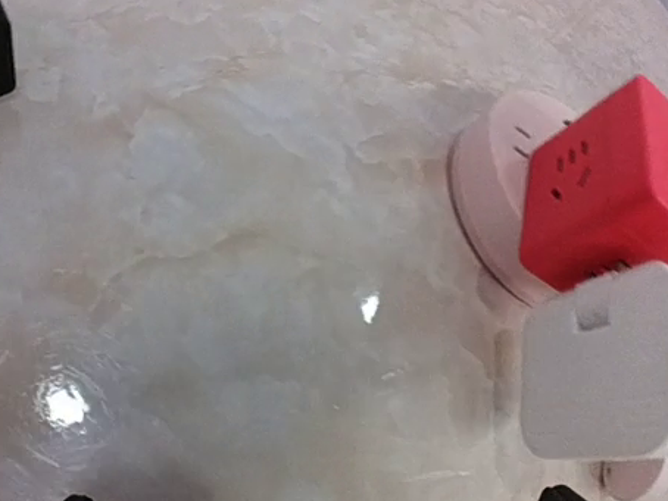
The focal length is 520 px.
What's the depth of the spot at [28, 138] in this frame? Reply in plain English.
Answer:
The camera sees the spot at [28, 138] at a depth of 146 mm.
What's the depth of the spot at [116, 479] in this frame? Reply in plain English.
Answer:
The camera sees the spot at [116, 479] at a depth of 120 mm.
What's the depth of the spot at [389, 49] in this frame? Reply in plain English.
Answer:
The camera sees the spot at [389, 49] at a depth of 238 mm.
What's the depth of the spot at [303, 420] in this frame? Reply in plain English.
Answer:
The camera sees the spot at [303, 420] at a depth of 150 mm.
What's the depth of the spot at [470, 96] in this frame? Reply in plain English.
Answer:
The camera sees the spot at [470, 96] at a depth of 250 mm.
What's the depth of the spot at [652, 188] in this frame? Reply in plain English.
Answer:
The camera sees the spot at [652, 188] at a depth of 124 mm.
